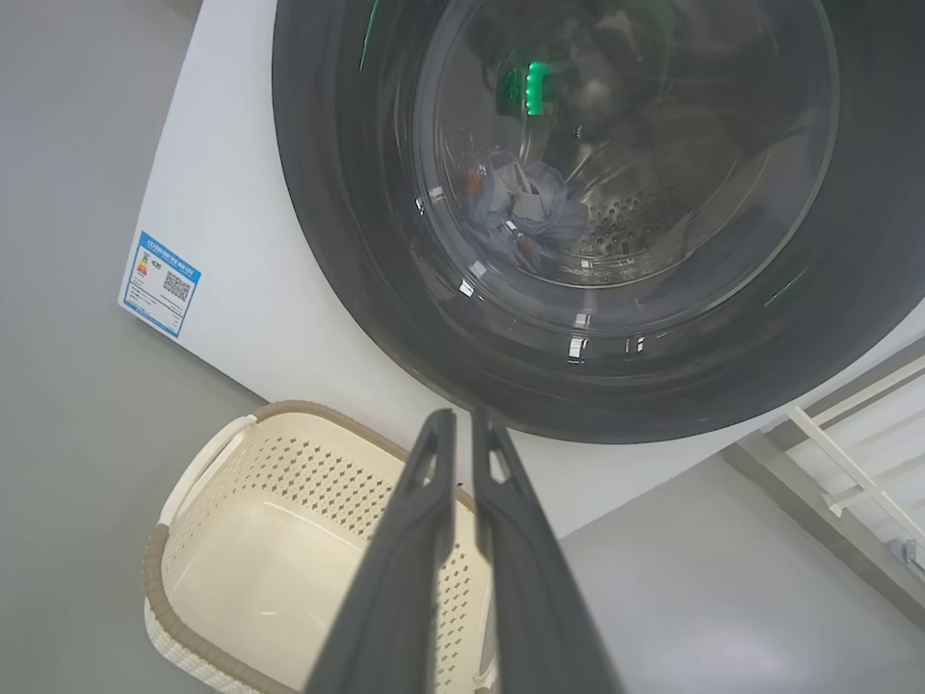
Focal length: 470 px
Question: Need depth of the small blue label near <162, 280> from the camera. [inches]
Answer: 18.8 inches

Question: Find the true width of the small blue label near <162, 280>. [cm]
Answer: 7.2 centimetres

